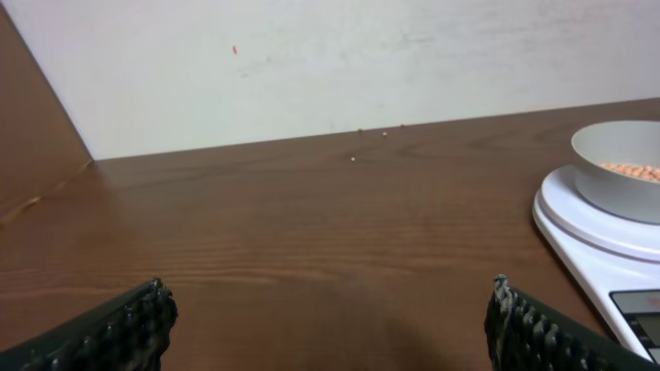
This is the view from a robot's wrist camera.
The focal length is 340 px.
Query: Say how far the tool tip is from the bowl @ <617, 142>.
A. 62.5cm
B. 174.5cm
C. 37.4cm
D. 104.4cm
Result: C. 37.4cm
Query: State whether the scale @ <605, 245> appears left or right of the gripper.
A. right
B. left
Result: A. right
Query: What distance along the pointing axis separates the jaws from the scale?
A. 14.5cm
B. 1.7cm
C. 3.5cm
D. 7.1cm
Result: A. 14.5cm
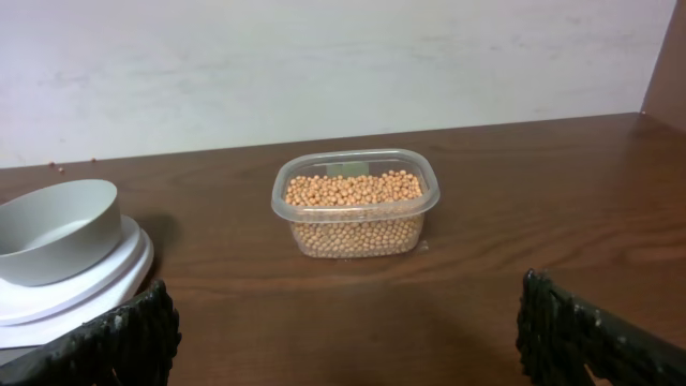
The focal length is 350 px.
Query: Say how far the tool tip is from the bowl @ <60, 223>.
A. 67.5cm
B. 39.3cm
Result: B. 39.3cm
Query: State whether the white scale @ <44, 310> appears left or right of the gripper.
A. left
B. right
Result: A. left
Query: What distance along the pointing axis separates the jaws from the white scale?
A. 6.6cm
B. 1.4cm
C. 3.1cm
D. 14.1cm
Result: D. 14.1cm
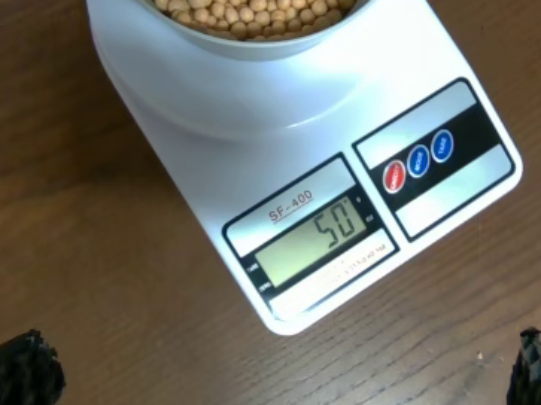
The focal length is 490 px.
Query: Say how far the tool tip is from the white scale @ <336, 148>.
A. 5.1cm
B. 14.7cm
C. 8.6cm
D. 3.0cm
Result: B. 14.7cm
Query: State whether the display appears left or right of the gripper.
A. left
B. right
Result: B. right
Query: What distance along the pointing axis separates the jaws from the display?
A. 12.8cm
B. 7.2cm
Result: A. 12.8cm
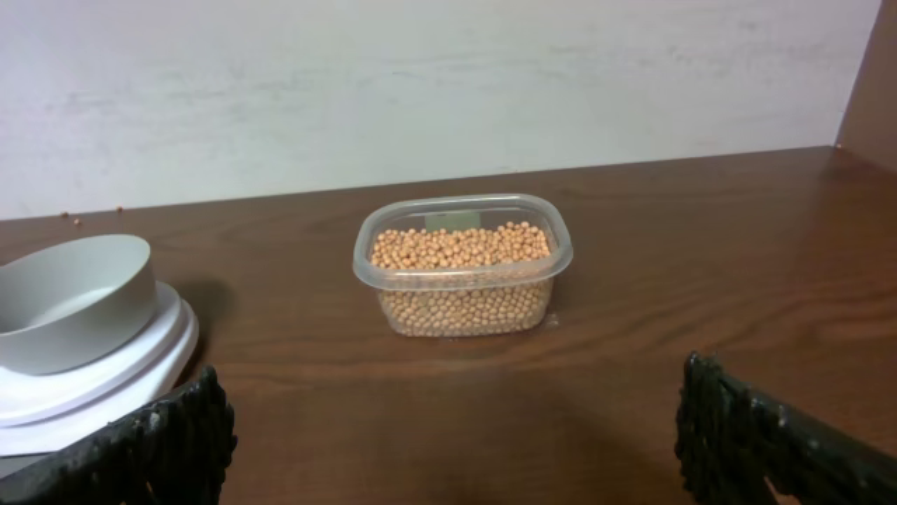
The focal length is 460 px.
Query: Say how far the tool tip is from the white scale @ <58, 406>.
A. 62.2cm
B. 31.0cm
C. 124.9cm
D. 250.7cm
Result: B. 31.0cm
Query: State whether the bowl @ <76, 288> appears left or right of the gripper.
A. left
B. right
Result: A. left
Query: What distance along the pointing axis separates the jaws from the bowl @ <76, 288>?
A. 23.9cm
B. 11.0cm
Result: A. 23.9cm
